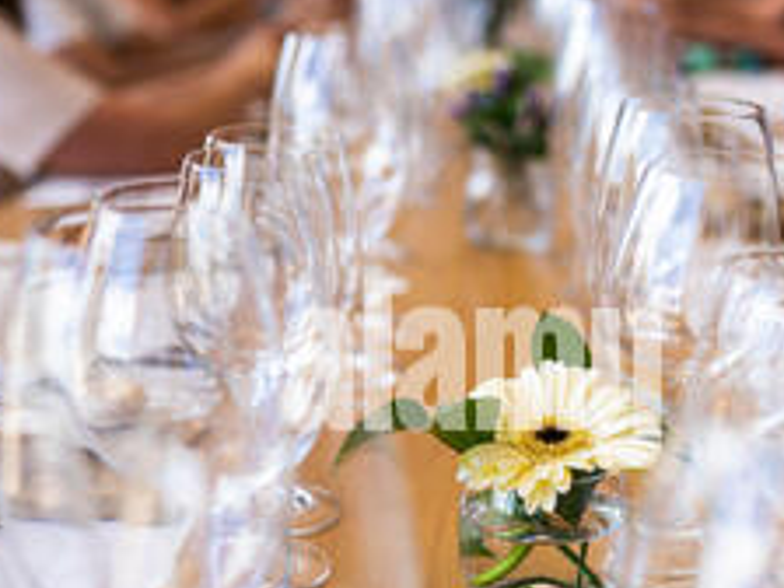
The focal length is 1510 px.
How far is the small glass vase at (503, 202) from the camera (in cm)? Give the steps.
Edges: (507, 160), (507, 252)
Actual size ≈ 7.9 cm
Apparent size = 252 - 160 = 92 px
Distance = focal length * actual size / apparent size = 1510 * 7.9 / 92 = 129.7 cm
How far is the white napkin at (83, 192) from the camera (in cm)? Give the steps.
Edges: (22, 196), (143, 182)
Actual size ≈ 12.5 cm
Apparent size = sqrt((143 - 22)^2 + (196 - 182)^2) = 122 px
Distance = focal length * actual size / apparent size = 1510 * 12.5 / 122 = 154.7 cm
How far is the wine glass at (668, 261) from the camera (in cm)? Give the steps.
Edges: (680, 94), (670, 406)
Actual size ≈ 16.3 cm
Apparent size = sqrt((680 - 670)^2 + (406 - 94)^2) = 312 px
Distance = focal length * actual size / apparent size = 1510 * 16.3 / 312 = 78.9 cm
